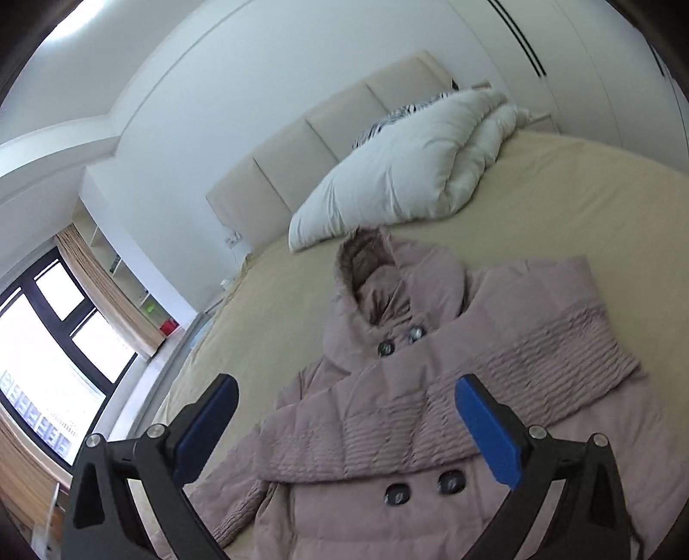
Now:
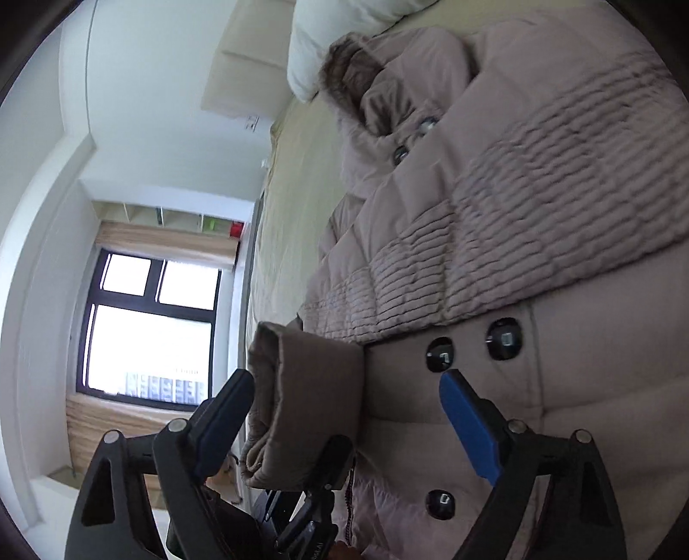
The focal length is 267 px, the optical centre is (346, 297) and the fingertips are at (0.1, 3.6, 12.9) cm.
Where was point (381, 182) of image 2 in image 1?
[368, 364]
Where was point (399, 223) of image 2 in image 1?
[380, 399]
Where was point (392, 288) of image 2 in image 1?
[366, 443]
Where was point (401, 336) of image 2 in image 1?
[365, 477]
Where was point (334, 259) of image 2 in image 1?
[304, 411]
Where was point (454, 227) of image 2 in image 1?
[426, 409]
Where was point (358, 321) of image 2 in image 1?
[322, 461]
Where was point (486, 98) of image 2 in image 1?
[470, 329]
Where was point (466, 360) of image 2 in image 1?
[419, 495]
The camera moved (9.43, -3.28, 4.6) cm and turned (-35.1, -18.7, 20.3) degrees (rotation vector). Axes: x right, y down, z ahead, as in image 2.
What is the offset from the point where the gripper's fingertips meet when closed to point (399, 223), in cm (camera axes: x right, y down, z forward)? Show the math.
In image 1: (380, 399)
Lens distortion: small
With the camera's turn undone = (380, 399) rotated by (35.1, 18.7, -20.3) degrees = (482, 196)
Parallax in x = 482 - 399 = 83 px
Pixels from centre = 482 - 346 = 136 px
Depth = (focal length × move right - pixels from centre × move ahead) / parallax = (267 × 9.43 - 136 × 4.6) / 83 = (2517.81 - 625.6) / 83 = 1892.21 / 83 = 22.8 cm
Right of the camera ≈ 4.7 cm
Down from the camera ≈ -6.6 cm
From the fingertips = (right, down, depth) - fingertips = (4.7, -6.6, 22.8) - (0.1, 3.6, 12.9) = (4.6, -10.2, 9.9) cm
Would closing now pinch that exact spot? no
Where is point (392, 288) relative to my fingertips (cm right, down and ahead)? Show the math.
In image 1: (366, 443)
Lens distortion: too large to triangulate
Depth ≈ 22.1 cm
Right of the camera = (x - centre x) × depth / focal length = (392 - 346) × 22.1 / 267 = 3.8 cm
Down from the camera = (y - centre y) × depth / focal length = (288 - 297) × 22.1 / 267 = -0.7 cm
From the fingertips = (right, down, depth) - fingertips = (3.8, -0.7, 22.1) - (0.1, 3.6, 12.9) = (3.7, -4.3, 9.2) cm
Would closing now pinch that exact spot? no
